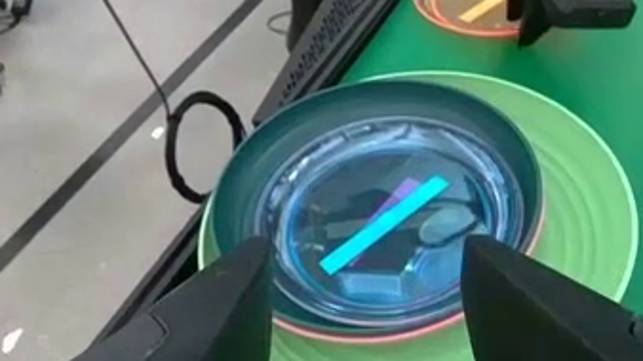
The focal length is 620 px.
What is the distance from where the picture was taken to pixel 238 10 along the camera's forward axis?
2.313 meters

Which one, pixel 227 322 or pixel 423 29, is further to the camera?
pixel 423 29

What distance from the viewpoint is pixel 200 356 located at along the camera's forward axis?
0.064 meters

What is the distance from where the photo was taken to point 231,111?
163.4 cm

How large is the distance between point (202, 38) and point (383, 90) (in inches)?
75.05

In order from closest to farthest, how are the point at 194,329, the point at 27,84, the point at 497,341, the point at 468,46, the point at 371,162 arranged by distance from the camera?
1. the point at 194,329
2. the point at 497,341
3. the point at 371,162
4. the point at 468,46
5. the point at 27,84

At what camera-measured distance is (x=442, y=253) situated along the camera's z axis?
1.156 feet

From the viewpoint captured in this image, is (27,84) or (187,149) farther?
(27,84)

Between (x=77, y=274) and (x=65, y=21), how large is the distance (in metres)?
1.347

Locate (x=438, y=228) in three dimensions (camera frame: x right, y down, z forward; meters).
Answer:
(0.069, 0.028, 0.365)

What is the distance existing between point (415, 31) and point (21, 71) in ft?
6.931

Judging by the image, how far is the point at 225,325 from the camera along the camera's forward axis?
0.234 ft

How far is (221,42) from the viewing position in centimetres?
217.8

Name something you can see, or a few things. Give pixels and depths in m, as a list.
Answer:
- light green large plate (594, 236): 0.342 m
- small translucent blue plate (387, 215): 0.378 m

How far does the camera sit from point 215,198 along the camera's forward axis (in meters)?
0.384

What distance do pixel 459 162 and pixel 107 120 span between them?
5.840ft

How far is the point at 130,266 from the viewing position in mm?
1545

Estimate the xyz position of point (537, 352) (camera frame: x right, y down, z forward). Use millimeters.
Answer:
(28, 22, 81)
